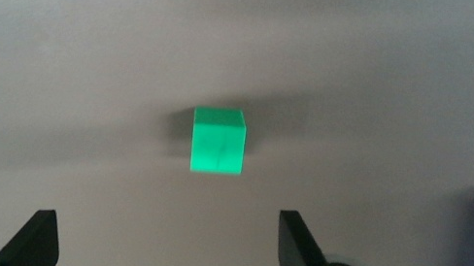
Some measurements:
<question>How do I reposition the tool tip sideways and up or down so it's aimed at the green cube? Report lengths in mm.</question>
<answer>28 millimeters to the right / 24 millimeters up</answer>
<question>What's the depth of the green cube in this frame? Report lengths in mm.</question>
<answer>246 millimeters</answer>
